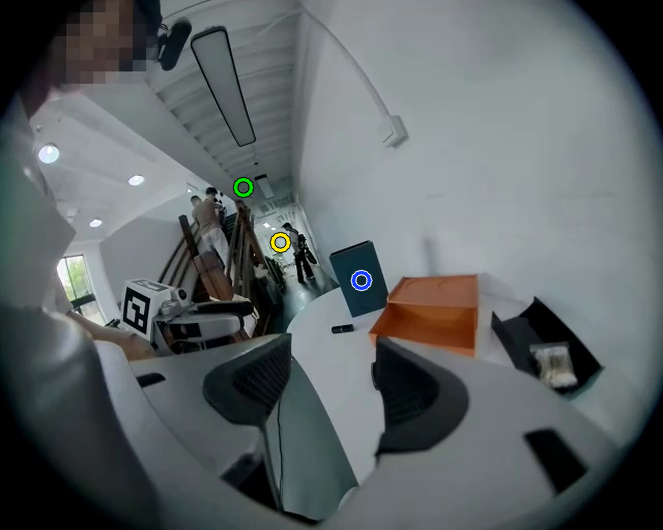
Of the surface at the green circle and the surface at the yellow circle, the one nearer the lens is the surface at the green circle.
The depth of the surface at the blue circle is 51.6 cm.
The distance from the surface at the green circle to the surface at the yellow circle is 150.6 cm.
